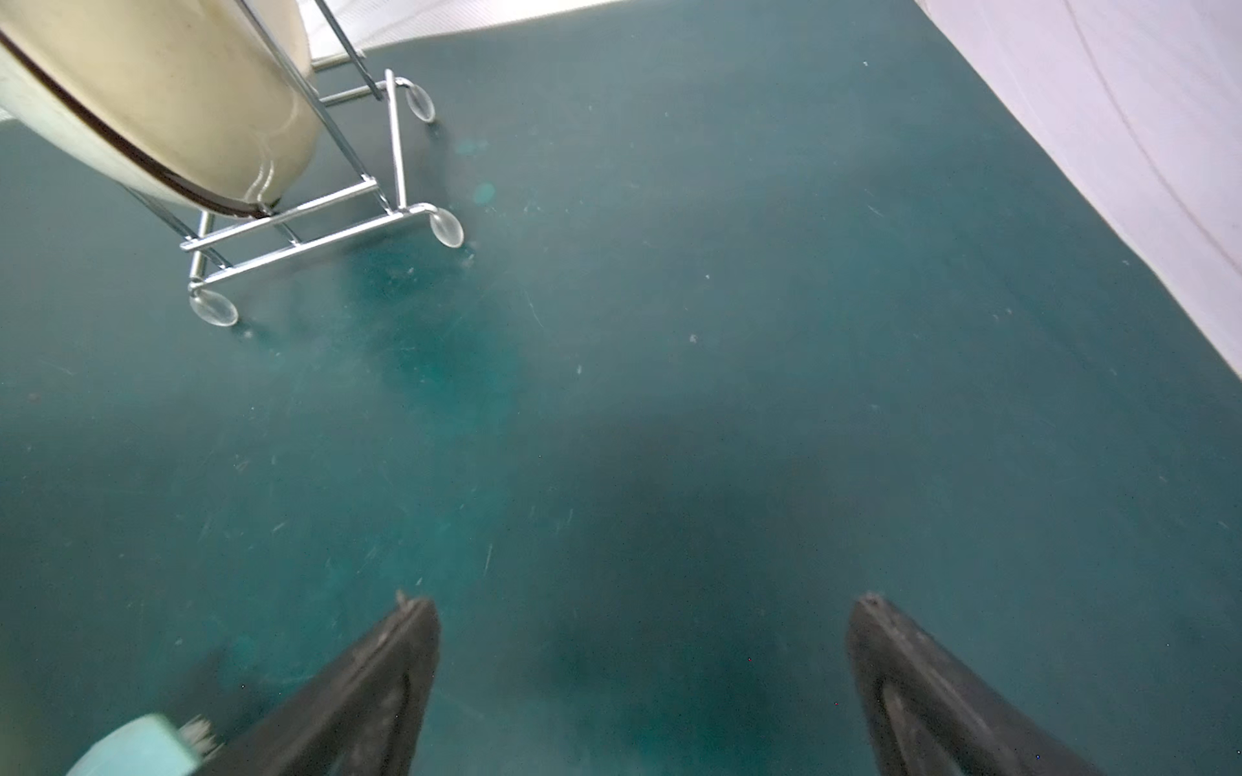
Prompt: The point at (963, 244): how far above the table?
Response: Its height is 0.0 centimeters.

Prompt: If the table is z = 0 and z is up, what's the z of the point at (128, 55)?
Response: Its height is 11.0 centimeters.

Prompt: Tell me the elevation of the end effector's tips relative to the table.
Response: The drop is 5.8 centimeters.

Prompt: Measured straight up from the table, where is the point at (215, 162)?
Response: It's 7.8 centimeters up.

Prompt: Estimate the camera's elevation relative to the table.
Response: It's 16.5 centimeters up.

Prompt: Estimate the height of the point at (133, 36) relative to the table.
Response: It's 11.3 centimeters up.

